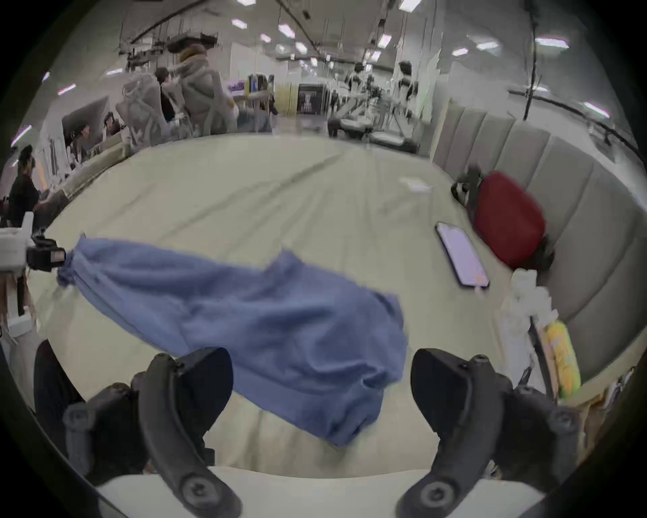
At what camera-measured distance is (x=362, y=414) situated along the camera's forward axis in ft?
0.43

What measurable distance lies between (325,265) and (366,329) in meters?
0.10

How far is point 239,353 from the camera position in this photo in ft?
0.53

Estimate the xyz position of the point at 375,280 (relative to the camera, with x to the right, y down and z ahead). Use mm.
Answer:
(69, 28, 249)

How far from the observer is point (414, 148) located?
2.26m

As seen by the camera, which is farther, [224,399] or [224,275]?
[224,275]

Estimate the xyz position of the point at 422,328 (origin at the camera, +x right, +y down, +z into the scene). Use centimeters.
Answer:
(12.0, 8.4, 20.4)

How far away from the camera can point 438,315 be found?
0.22 m

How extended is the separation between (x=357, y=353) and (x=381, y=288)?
0.10 m

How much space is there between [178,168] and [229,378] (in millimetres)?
727

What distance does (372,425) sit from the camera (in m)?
0.13

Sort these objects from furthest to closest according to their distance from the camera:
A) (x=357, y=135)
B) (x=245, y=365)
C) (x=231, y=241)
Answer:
1. (x=357, y=135)
2. (x=231, y=241)
3. (x=245, y=365)

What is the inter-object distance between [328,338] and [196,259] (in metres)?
0.20

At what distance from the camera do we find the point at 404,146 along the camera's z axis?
7.331 ft

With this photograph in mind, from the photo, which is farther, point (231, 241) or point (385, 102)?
point (385, 102)

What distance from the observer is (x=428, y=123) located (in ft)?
7.56

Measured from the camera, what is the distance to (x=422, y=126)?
241.2cm

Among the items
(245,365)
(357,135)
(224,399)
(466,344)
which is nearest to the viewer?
(224,399)

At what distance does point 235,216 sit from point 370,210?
0.853 feet

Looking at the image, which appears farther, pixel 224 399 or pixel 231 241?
pixel 231 241

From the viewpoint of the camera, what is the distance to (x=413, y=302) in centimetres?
23.0

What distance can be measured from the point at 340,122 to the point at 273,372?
3762 mm

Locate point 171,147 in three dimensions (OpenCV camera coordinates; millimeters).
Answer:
(-922, -679, 786)
